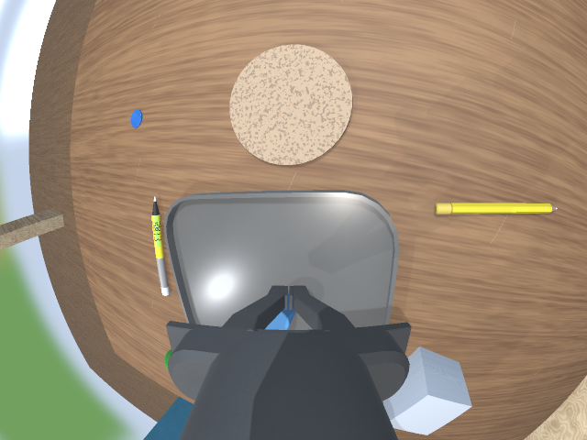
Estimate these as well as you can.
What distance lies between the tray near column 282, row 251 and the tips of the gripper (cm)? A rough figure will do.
About 3 cm from the tray.
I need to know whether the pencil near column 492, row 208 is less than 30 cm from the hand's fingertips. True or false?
True.
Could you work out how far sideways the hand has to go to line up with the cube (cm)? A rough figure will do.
Just about 11 cm right.
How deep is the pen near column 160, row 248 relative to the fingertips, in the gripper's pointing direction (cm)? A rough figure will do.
Roughly 6 cm.
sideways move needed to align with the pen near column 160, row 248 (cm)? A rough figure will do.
I'd say 14 cm left.
